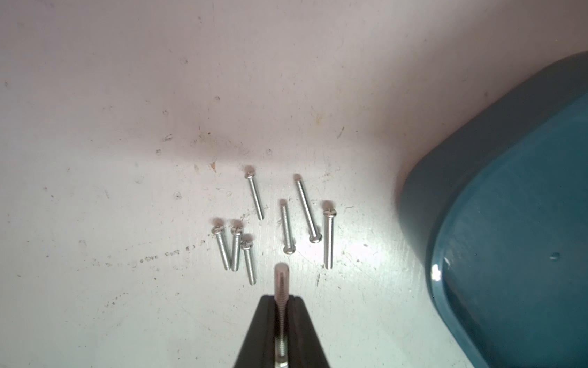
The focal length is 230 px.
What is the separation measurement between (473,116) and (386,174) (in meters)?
0.06

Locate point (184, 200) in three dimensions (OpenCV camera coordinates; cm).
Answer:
(-8.0, 1.1, 16.6)

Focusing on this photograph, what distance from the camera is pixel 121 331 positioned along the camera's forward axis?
7.77 inches

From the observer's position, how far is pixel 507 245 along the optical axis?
170 mm

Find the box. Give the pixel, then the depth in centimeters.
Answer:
(522, 225), 16.6 centimeters

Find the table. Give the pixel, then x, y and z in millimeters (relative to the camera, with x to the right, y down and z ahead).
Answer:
[89, 225], at (-159, 30, 172)

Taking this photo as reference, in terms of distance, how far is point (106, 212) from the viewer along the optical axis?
169 millimetres

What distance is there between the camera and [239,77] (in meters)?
0.14

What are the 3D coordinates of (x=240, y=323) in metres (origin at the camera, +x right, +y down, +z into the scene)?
(-0.045, 0.107, 0.193)

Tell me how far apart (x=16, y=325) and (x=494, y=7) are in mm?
425

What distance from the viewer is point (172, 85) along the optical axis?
0.480 feet

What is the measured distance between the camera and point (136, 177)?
0.532 ft

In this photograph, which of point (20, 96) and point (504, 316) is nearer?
point (20, 96)

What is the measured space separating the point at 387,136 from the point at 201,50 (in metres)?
0.13

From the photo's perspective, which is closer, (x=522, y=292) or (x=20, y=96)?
(x=20, y=96)

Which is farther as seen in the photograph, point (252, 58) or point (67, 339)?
point (67, 339)

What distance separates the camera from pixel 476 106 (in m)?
0.15

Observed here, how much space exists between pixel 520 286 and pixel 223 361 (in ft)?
0.77

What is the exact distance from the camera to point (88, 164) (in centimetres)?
16.0
